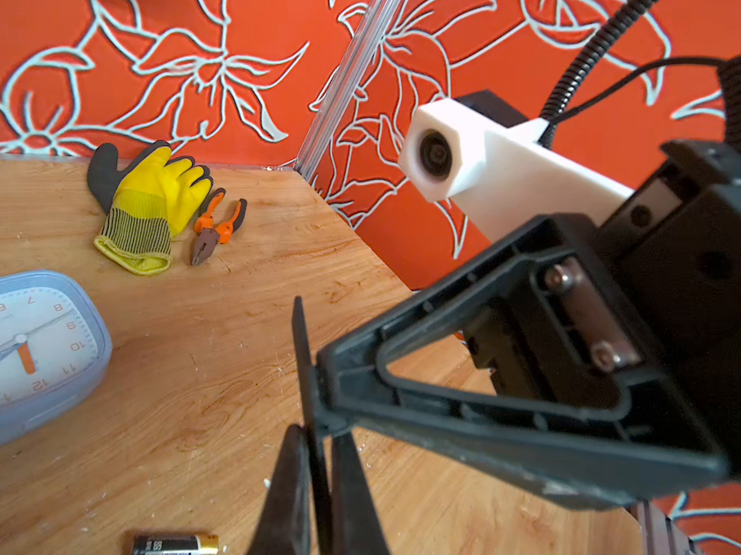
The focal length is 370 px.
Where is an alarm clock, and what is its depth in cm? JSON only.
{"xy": [8, 344], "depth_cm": 22.7}
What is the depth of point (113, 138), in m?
0.49
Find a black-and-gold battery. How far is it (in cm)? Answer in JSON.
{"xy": [154, 550], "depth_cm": 20.9}
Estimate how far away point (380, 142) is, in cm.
70.8
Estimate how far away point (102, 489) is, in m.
0.23
